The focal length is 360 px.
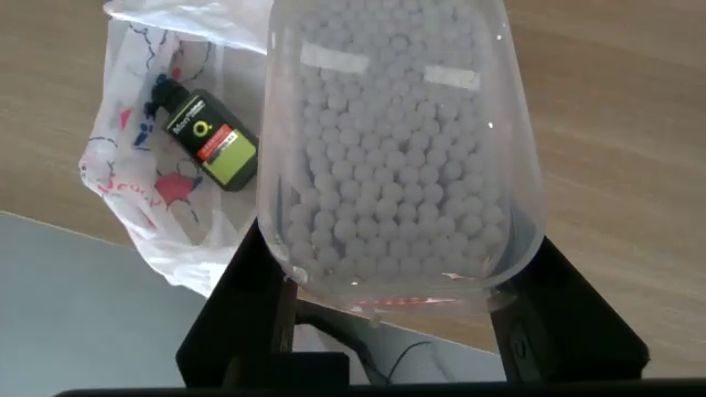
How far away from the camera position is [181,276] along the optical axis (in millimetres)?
343

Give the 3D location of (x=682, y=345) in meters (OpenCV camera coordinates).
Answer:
(0.376, 0.169, 0.407)

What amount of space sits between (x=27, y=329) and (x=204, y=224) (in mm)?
1171

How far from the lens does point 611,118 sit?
41.8 cm

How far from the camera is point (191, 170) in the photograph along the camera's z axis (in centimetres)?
42.8

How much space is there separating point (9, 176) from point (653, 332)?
0.78m

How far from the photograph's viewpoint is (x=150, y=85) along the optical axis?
1.324 feet

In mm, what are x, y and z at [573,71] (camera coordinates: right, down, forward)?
(260, -149, 420)

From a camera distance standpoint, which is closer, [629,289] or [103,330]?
[629,289]

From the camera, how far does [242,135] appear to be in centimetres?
39.2

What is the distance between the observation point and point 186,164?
0.43 metres

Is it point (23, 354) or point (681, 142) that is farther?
point (23, 354)

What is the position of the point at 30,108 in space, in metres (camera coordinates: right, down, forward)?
(-0.387, -0.107, 0.429)

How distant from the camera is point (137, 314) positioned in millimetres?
1116

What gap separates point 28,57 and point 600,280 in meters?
0.73

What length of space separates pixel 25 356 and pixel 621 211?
157.5 cm

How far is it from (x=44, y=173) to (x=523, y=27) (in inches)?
23.50

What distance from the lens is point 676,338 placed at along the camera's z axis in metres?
0.41

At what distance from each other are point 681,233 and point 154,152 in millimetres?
620

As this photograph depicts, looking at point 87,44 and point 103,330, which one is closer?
point 87,44

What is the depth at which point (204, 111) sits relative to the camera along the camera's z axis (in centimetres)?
39.2
